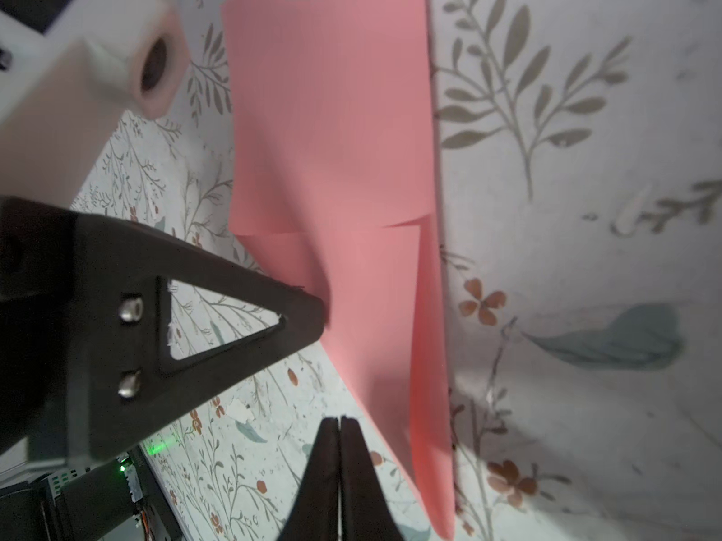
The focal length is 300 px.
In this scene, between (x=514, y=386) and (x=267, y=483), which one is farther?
(x=267, y=483)

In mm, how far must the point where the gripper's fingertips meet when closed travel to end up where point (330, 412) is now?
40

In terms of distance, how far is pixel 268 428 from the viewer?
0.543 feet

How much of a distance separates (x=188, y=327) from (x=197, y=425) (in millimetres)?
75

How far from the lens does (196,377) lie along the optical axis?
0.094 metres

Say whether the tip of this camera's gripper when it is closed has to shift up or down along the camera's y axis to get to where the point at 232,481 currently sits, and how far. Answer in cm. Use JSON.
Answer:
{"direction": "down", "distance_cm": 8.6}

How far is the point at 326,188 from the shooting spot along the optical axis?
0.111 m

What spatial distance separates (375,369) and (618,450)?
6.7 centimetres

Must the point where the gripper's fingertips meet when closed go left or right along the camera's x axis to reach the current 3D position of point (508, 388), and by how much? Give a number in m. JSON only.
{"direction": "right", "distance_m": 0.048}

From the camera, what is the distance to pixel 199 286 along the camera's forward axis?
0.093 m

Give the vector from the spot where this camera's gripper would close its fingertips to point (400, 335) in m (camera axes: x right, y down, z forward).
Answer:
(0.021, -0.028, 0.010)

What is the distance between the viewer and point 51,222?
0.067 m

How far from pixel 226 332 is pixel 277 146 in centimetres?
10.9

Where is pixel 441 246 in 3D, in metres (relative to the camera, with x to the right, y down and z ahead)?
(0.024, -0.007, 0.092)

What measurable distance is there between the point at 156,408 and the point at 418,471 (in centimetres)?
8.9

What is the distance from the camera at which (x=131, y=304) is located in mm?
84

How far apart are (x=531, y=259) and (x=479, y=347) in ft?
0.091

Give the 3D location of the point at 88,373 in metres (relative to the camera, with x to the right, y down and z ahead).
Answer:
(-0.071, 0.025, 0.074)

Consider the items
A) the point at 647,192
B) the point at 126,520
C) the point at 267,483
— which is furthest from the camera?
the point at 126,520

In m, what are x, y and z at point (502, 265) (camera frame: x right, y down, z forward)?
(0.037, -0.001, 0.084)

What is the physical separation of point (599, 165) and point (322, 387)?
11.8cm

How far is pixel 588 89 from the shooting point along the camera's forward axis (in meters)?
0.068

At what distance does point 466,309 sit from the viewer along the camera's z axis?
0.299 feet

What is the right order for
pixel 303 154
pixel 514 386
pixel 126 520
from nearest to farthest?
pixel 514 386
pixel 303 154
pixel 126 520

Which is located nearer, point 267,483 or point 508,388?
point 508,388

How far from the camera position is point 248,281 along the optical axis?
0.336 feet

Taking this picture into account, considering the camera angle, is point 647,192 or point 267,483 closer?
point 647,192
